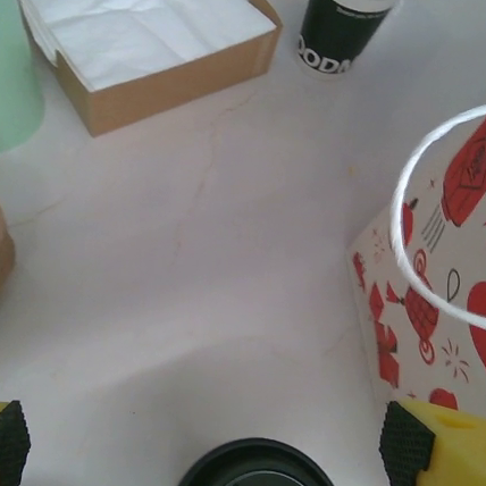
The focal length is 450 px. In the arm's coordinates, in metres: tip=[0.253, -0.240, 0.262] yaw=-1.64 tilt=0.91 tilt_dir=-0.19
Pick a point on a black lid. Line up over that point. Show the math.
Black lid: pixel (253, 484)
Where the gripper would land: (150, 458)
Offset right in the image ≈ 0.043 m
Offset up in the image ≈ -0.015 m
Image right, in the arm's axes = (cos(yaw), sin(yaw)) = (cos(-1.64), sin(-1.64)) = (-0.069, -0.998)
Image up, in the arm's axes = (-sin(yaw), cos(yaw)) = (0.998, -0.069)
Move = offset right × image right + offset up × image up = 0.043 × (-0.069, -0.998) + (-0.015) × (0.998, -0.069) = (-0.018, -0.042) m
Target = tip + move = (0.253, -0.240) + (-0.018, -0.042) = (0.235, -0.282) m
Length of the move = √((-0.018)² + (-0.042)²) = 0.046 m
Already lined up (within 0.02 m)? 0.046 ≥ 0.02, so no
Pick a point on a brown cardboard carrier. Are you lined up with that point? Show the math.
Brown cardboard carrier: pixel (115, 107)
Where the gripper would land: (150, 458)
Offset right in the image ≈ -0.044 m
Offset up in the image ≈ 0.285 m
Image right, in the arm's axes = (cos(yaw), sin(yaw)) = (cos(-1.64), sin(-1.64)) = (-0.069, -0.998)
Image up, in the arm's axes = (-sin(yaw), cos(yaw)) = (0.998, -0.069)
Move = offset right × image right + offset up × image up = -0.044 × (-0.069, -0.998) + 0.285 × (0.998, -0.069) = (0.287, 0.024) m
Target = tip + move = (0.253, -0.240) + (0.287, 0.024) = (0.540, -0.216) m
Length of the move = √(0.287² + 0.024²) = 0.288 m
Lined up (within 0.02 m)? 0.288 ≥ 0.02, so no
